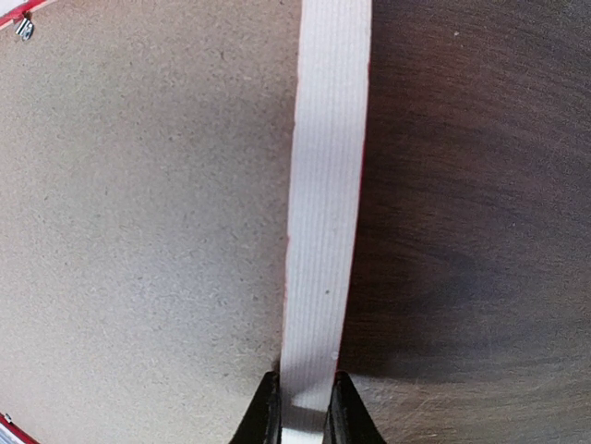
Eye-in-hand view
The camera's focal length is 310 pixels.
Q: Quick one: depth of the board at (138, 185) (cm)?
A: 9 centimeters, roughly.
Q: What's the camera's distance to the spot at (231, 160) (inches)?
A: Close to 3 inches.
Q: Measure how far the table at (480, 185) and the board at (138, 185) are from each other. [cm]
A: They're about 11 centimeters apart.
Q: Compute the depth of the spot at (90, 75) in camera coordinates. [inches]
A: Roughly 3 inches.
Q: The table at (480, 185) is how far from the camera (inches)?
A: I'd say 3 inches.
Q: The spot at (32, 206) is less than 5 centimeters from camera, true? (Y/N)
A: N
